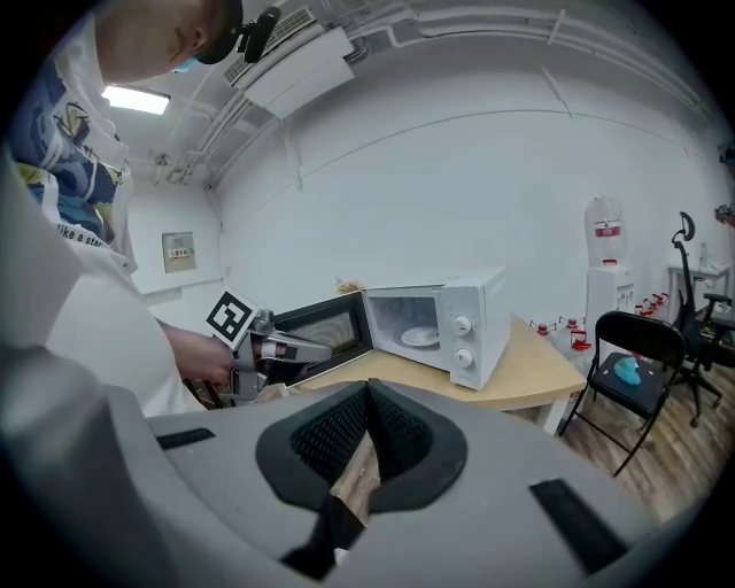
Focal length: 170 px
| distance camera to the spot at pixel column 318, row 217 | 148.8 centimetres |
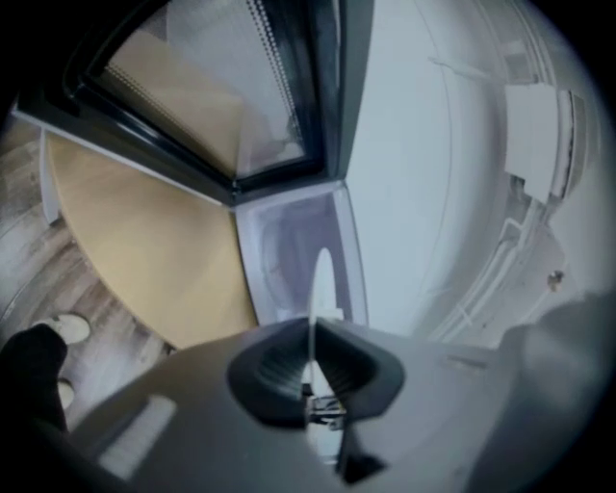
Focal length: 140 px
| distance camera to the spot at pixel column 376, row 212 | 106.6 centimetres |
